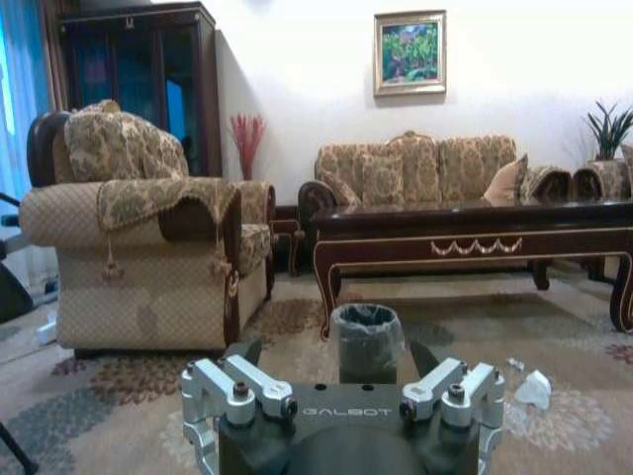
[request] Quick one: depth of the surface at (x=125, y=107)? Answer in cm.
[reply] 335.7
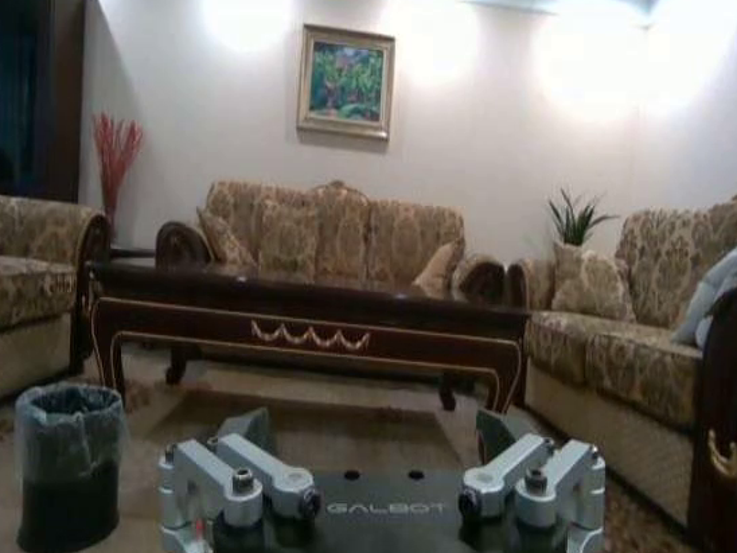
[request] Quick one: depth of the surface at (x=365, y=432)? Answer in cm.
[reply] 197.1
